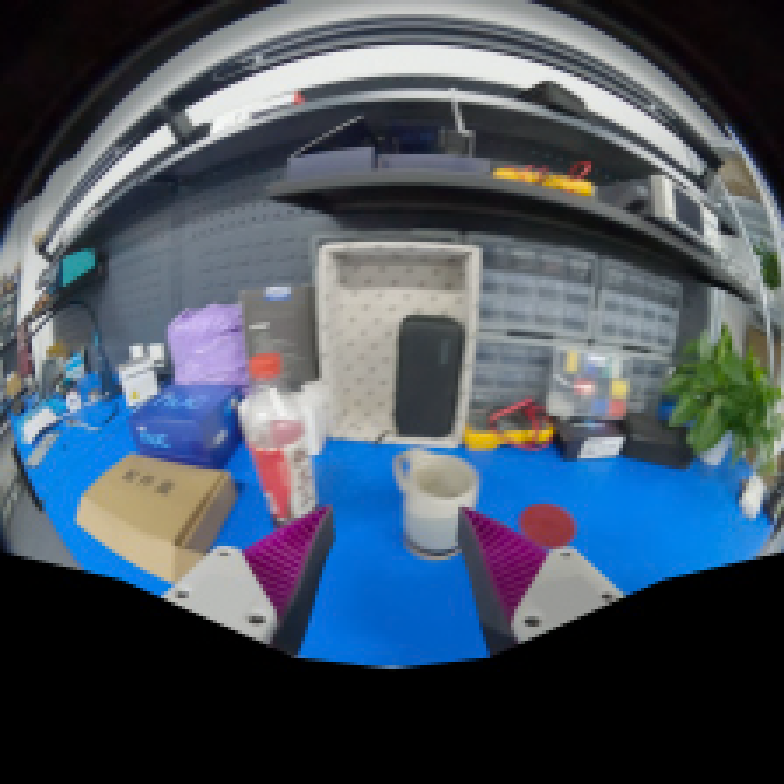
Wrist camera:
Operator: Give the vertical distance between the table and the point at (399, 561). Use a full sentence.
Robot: Measured up from the table, the point at (399, 561) is at 0.0 cm.
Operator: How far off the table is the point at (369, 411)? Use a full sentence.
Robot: Relative to the table, the height of the point at (369, 411) is 2.5 cm.
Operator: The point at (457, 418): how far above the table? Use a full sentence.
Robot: Relative to the table, the height of the point at (457, 418) is 5.9 cm.
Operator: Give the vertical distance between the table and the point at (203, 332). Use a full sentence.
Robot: The point at (203, 332) is 21.1 cm above the table.
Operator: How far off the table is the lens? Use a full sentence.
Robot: The lens's height over the table is 31.1 cm.
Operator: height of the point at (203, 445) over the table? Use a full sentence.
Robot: Measured up from the table, the point at (203, 445) is at 6.5 cm.
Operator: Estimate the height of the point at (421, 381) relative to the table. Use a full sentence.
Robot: Relative to the table, the height of the point at (421, 381) is 12.8 cm.
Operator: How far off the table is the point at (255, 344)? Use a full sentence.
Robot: Measured up from the table, the point at (255, 344) is at 18.2 cm.
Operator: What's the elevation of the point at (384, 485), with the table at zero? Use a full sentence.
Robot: Measured up from the table, the point at (384, 485) is at 0.0 cm.
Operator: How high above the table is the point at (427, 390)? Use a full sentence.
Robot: The point at (427, 390) is 11.2 cm above the table.
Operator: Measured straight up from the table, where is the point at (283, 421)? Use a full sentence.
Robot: The point at (283, 421) is 17.7 cm above the table.
